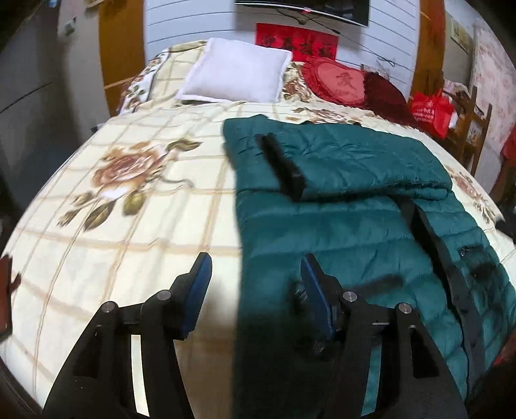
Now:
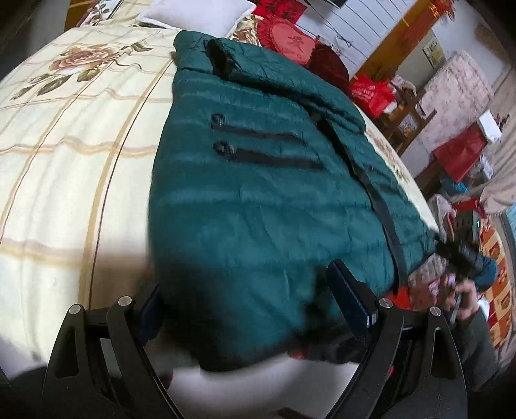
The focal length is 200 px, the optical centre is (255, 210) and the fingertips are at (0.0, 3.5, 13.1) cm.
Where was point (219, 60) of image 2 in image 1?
[283, 172]
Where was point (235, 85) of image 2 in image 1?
[312, 206]
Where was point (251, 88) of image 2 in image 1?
[331, 203]
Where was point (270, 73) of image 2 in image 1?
[350, 178]
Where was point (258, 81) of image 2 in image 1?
[338, 195]
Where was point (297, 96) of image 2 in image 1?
[383, 189]
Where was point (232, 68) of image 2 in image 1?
[302, 187]
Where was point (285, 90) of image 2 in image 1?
[370, 191]
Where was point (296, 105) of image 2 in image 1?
[385, 204]
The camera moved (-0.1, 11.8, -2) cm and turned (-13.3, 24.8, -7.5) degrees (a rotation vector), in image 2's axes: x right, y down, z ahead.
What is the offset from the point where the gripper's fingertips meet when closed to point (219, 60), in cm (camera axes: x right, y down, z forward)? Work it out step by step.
Same point in image 1: (283, 172)
Lens distortion: too large to triangulate
Depth by eye ≈ 21.8 cm
Right of the camera ≈ -5.1 cm
Down from the camera ≈ -21.2 cm
Offset = (right, down, depth) − fingertips = (-5.1, -21.2, 21.8) − (0.0, 3.5, 13.1) = (-5.1, -24.7, 8.7) cm
Is that point where the fingertips would close? no
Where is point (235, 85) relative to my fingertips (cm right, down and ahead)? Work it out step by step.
Same point in image 1: (312, 206)
Lens distortion: too large to triangulate
Depth by eye ≈ 23.1 cm
Right of the camera ≈ -2.7 cm
Down from the camera ≈ -17.0 cm
Offset = (right, down, depth) − fingertips = (-2.7, -17.0, 23.1) − (0.0, 3.5, 13.1) = (-2.7, -20.5, 10.0) cm
Is that point where the fingertips would close? no
